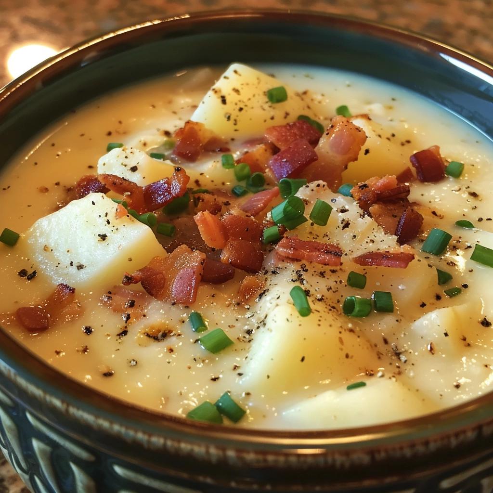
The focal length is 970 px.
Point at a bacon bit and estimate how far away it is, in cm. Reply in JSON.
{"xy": [336, 152], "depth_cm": 27.7}
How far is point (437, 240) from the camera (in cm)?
25.1
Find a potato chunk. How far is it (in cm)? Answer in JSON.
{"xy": [89, 244], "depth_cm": 24.6}
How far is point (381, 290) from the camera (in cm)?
24.1
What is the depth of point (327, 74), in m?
0.33
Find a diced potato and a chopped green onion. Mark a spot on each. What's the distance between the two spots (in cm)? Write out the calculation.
Diced potato: at (360, 406), depth ~ 20.9 cm
Chopped green onion: at (205, 413), depth ~ 21.0 cm
Offset in the image plane ~ 3.3 cm
Depth offset = 21.0 - 20.9 = 0.1 cm
Total distance = sqrt(offset in the image plane**2 + depth offset**2) = sqrt(3.3**2 + 0.1**2) = 3.3 cm
